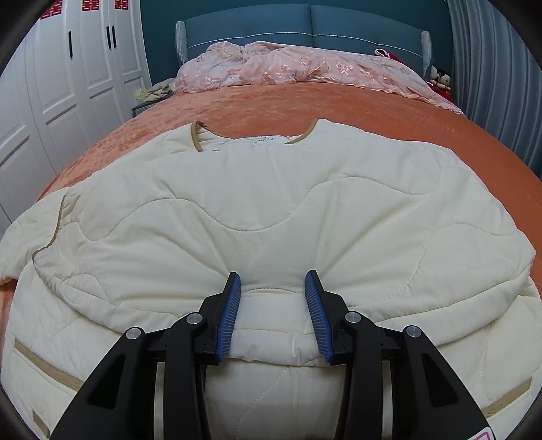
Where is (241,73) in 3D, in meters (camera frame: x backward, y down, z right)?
(-0.834, -0.767, -0.156)

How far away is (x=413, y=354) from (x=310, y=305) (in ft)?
0.183

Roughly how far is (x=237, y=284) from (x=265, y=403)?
62 mm

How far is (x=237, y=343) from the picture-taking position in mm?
87

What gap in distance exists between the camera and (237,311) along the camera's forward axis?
10.0cm

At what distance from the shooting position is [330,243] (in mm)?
120

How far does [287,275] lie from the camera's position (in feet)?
0.376

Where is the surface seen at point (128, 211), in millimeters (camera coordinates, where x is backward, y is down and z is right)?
(-139, -13, -115)

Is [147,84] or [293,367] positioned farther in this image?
[147,84]

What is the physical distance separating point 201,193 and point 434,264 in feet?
0.544

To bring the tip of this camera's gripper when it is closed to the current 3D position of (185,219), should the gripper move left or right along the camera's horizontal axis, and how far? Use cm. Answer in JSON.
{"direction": "left", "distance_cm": 6.0}

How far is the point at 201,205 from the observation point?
14.0 centimetres

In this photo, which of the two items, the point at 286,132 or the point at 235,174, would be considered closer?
the point at 235,174

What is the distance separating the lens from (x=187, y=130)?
0.248 metres

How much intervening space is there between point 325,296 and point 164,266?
0.093 metres

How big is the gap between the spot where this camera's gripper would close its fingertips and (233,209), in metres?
0.056

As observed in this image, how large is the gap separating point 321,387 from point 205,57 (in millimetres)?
1433

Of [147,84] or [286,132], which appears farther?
[147,84]

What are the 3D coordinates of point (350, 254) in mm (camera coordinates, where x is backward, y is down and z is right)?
(-115, 16, 45)

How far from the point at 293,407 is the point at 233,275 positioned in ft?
0.241

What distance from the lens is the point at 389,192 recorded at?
0.133 m

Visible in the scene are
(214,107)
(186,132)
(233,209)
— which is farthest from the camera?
(214,107)

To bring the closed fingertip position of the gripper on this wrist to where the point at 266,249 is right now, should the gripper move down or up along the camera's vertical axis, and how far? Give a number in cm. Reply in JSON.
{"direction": "up", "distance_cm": 2.4}

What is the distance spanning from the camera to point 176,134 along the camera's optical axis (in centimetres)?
24.4

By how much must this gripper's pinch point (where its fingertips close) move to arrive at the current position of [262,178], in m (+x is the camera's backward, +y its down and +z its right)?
(-0.023, -0.073, -0.009)

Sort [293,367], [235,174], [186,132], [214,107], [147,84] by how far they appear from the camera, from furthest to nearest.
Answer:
[147,84] > [214,107] > [186,132] > [235,174] > [293,367]

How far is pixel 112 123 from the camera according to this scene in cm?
105.0
